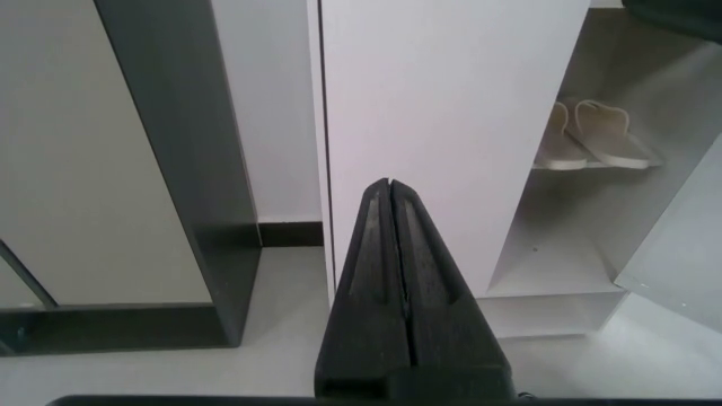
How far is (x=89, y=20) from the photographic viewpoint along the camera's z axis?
285mm

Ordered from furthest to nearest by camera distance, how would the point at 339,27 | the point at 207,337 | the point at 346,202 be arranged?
1. the point at 207,337
2. the point at 346,202
3. the point at 339,27

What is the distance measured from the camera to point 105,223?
16.03 inches

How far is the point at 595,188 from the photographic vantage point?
0.568m

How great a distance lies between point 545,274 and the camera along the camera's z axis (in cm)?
53.8

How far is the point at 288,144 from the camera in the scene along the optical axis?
23.94 inches

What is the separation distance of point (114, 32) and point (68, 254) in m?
0.283

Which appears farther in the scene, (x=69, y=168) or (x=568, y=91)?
(x=568, y=91)

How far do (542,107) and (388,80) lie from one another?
5.75 inches

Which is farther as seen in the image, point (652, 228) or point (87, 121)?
point (652, 228)

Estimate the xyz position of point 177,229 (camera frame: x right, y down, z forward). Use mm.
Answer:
(-206, 23, 418)

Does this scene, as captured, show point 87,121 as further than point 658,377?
No

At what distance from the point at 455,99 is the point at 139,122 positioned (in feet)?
0.954

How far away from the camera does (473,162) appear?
14.83 inches

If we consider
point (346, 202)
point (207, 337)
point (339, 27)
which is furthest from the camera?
point (207, 337)

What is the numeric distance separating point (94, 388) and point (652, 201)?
801mm

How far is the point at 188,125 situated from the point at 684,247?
0.608 meters

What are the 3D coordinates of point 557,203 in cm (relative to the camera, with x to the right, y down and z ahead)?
(35.0, -0.9, 64.3)

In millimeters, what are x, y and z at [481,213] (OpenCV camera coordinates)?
(139, 5, 419)

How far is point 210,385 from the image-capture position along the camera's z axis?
0.533 meters

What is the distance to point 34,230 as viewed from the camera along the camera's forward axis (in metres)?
0.407

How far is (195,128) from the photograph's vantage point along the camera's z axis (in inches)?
17.09

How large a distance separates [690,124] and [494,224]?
0.790 ft
